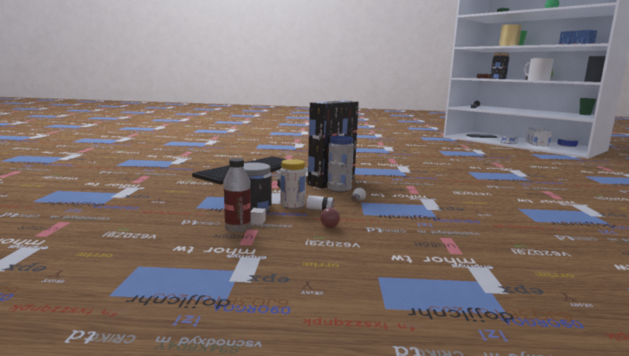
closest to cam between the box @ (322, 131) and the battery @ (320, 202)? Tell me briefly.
The battery.
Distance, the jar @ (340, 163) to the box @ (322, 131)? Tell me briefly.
About 0.104 m.
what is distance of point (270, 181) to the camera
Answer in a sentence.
It's roughly 0.981 m from the lens.
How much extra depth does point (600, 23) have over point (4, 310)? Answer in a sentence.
It's 1.351 m deeper.
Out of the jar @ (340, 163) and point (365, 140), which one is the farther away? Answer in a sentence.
Point (365, 140) is the more distant one.
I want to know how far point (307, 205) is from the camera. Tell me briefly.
0.984 m from the camera.
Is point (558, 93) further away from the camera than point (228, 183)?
Yep.
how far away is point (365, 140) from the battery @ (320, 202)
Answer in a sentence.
It comes to 1.123 m.
